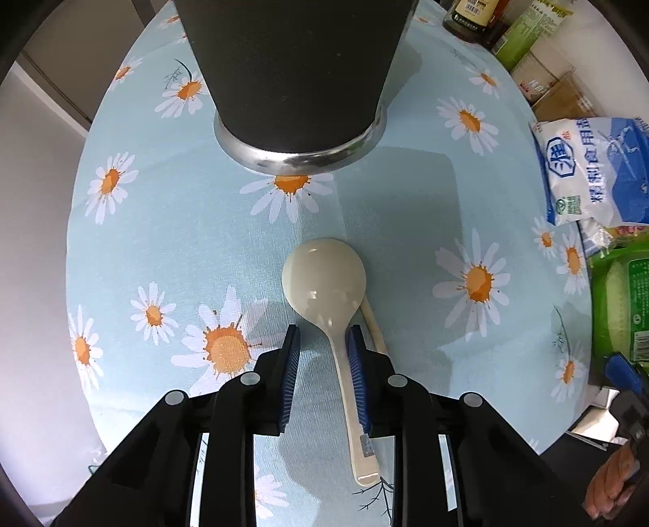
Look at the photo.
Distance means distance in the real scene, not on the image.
need distance the spot at pixel column 314, row 194 to the spot at pixel column 373, row 186
Don't use digits. Answer: Four centimetres.
need distance the spot at pixel column 334, row 127 to the spot at pixel column 407, row 91
Don't use digits. Answer: Ten centimetres.
need distance the spot at pixel column 278, row 304 to the spot at pixel column 260, row 274
Don't use digits. Answer: Two centimetres.
What's nearer the camera in this picture, the spot at pixel column 334, row 127 or the spot at pixel column 314, row 194? Answer: The spot at pixel column 334, row 127.
Depth of the spot at pixel column 373, row 186 from the viewer? Don't use digits. Answer: Fourteen centimetres.
Distance from camera: which is greater, the spot at pixel column 407, row 91 or the spot at pixel column 278, row 304? Answer: The spot at pixel column 407, row 91.
Work out how far the spot at pixel column 260, row 274 is from the camera's viewpoint. Don't use digits. Answer: Thirteen centimetres.
